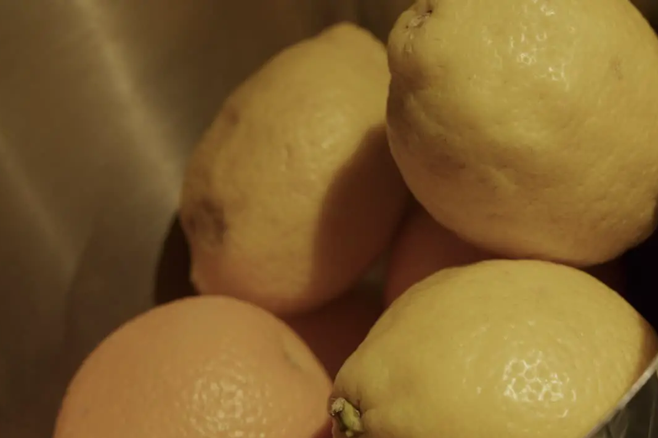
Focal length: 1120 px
the lemon at (296, 176) distance from viewpoint: 297mm
the lemon at (296, 176) width across: 58mm
